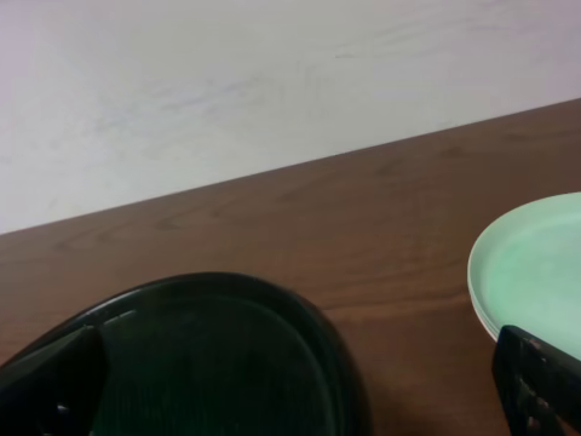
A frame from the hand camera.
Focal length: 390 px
claw tip to the plate at (x=577, y=258) distance:
290 millimeters.
